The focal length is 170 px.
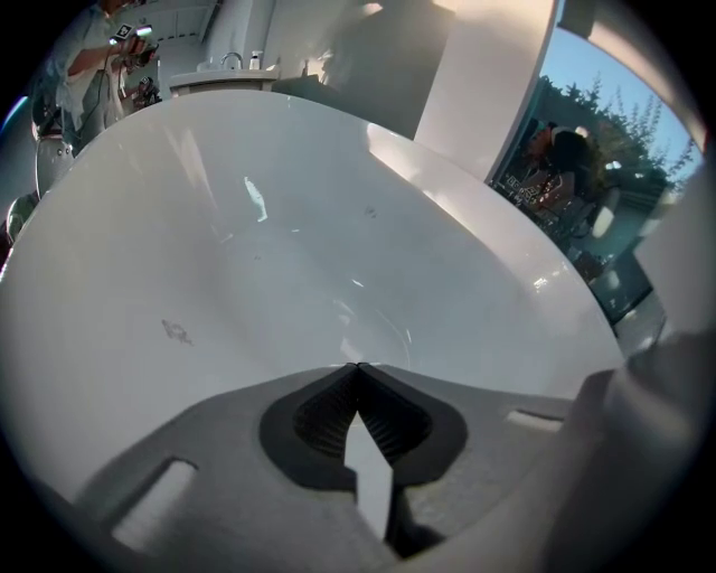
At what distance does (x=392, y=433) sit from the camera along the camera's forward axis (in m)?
0.072

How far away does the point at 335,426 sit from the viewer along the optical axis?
0.267 ft

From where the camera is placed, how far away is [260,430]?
4.0cm

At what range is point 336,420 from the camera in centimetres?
8.2

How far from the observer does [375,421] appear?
86 mm

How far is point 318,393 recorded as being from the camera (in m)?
0.069

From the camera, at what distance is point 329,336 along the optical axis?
1.508 feet

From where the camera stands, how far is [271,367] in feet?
1.312
